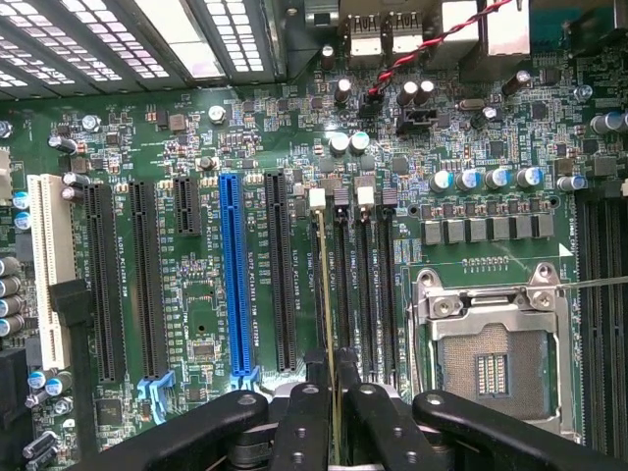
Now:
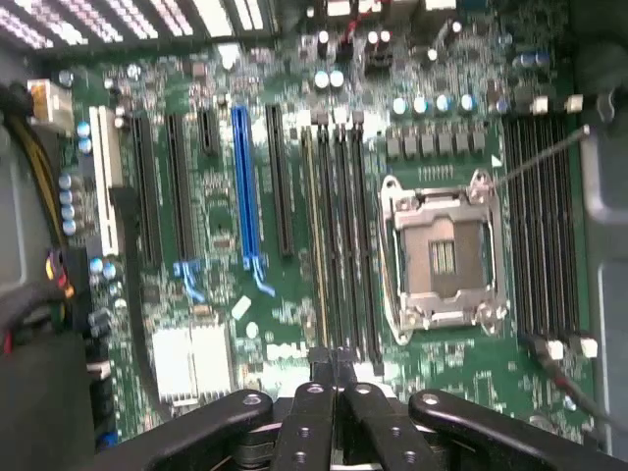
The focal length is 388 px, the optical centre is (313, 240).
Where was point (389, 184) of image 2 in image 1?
[424, 278]
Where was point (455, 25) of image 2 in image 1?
[520, 73]
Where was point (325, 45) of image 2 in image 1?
[345, 94]
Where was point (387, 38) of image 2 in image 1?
[429, 88]
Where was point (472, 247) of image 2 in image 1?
[531, 363]
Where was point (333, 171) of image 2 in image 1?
[351, 260]
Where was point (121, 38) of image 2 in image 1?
[71, 80]
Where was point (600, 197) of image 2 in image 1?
out of view
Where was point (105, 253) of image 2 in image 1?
[46, 367]
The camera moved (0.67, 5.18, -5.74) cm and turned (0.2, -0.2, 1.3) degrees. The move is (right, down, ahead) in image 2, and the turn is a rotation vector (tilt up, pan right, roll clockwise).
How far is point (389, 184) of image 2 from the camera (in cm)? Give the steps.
Same point in image 1: (424, 278)
Lens distortion: small
With the camera's turn undone = (424, 278) rotated by (-0.2, 0.2, -1.3) degrees = (426, 277)
Disparity in y = 277 − 184 = 93 px
Pixels from centre = 277 − 240 = 37 px
Depth = (focal length × move down − pixels from centre × move ahead) / disparity = (388 × 5.18 − 37 × (-5.74)) / 93 = (2009.84 − (-212.38)) / 93 = 2222.22 / 93 = 23.9 cm
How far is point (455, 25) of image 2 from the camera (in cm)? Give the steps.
Same point in image 1: (520, 73)
Lens distortion: small
With the camera's turn undone = (520, 73) rotated by (-0.2, 0.2, -1.3) degrees = (518, 70)
Disparity in x = 518 − 455 = 63 px
Pixels from centre = 518 − 313 = 205 px
Depth = (focal length × move right − pixels from centre × move ahead) / disparity = (388 × 0.67 − 205 × (-5.74)) / 63 = (259.96 − (-1176.7)) / 63 = 1436.66 / 63 = 22.8 cm
